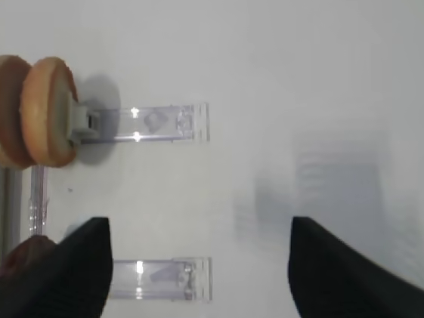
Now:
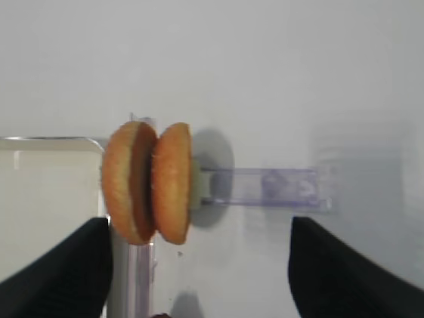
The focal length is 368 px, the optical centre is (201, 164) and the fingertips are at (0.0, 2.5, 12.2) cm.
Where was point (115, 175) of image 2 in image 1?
out of view
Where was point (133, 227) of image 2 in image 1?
out of view
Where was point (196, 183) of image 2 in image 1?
[69, 112]
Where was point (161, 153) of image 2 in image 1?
[27, 78]
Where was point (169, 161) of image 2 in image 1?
[31, 82]
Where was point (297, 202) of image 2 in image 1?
[175, 135]
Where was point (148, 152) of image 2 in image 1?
[18, 81]
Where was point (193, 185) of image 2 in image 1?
[67, 113]
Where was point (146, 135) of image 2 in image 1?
[16, 65]
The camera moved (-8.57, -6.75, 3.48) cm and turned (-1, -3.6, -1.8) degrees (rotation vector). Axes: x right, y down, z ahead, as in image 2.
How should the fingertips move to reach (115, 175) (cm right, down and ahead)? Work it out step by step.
Same point in image 1: out of view, so can't triangulate
Estimated depth: about 23.8 cm
Right of the camera = (x - centre x) * depth / focal length = (115 - 201) * 23.8 / 368 = -5.6 cm
Down from the camera = (y - centre y) * depth / focal length = (175 - 164) * 23.8 / 368 = 0.7 cm
From the fingertips = (right, down, depth) - fingertips = (-5.6, 0.7, 23.8) - (0.0, 2.5, 12.2) = (-5.6, -1.8, 11.6) cm
Would the fingertips close on that exact spot? no
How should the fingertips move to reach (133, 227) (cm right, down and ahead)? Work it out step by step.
Same point in image 1: out of view, so can't triangulate
Estimated depth: about 24.6 cm
Right of the camera = (x - centre x) * depth / focal length = (133 - 201) * 24.6 / 368 = -4.5 cm
Down from the camera = (y - centre y) * depth / focal length = (227 - 164) * 24.6 / 368 = 4.2 cm
From the fingertips = (right, down, depth) - fingertips = (-4.5, 4.2, 24.6) - (0.0, 2.5, 12.2) = (-4.5, 1.7, 12.4) cm
Would the fingertips close on that exact spot? no
